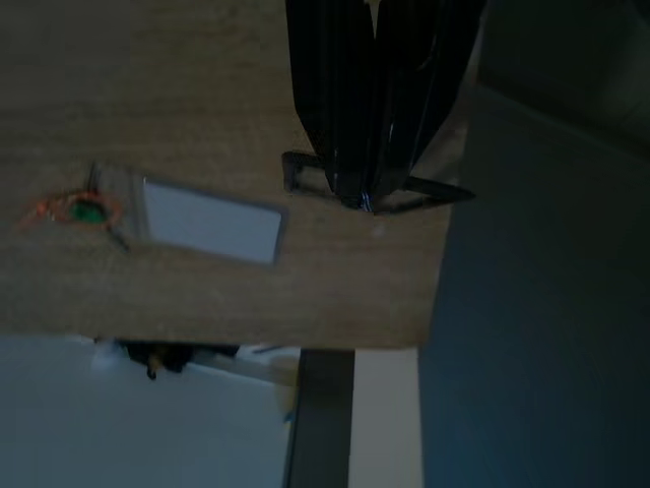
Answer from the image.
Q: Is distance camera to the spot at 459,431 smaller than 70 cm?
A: Yes.
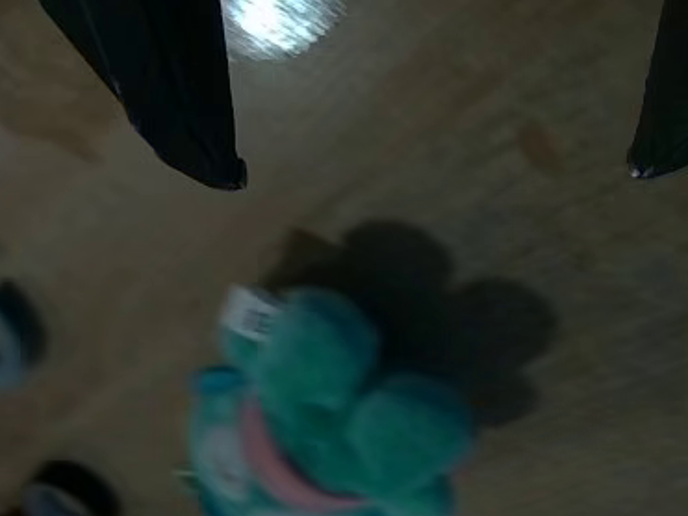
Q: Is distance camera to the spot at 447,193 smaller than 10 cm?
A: No.
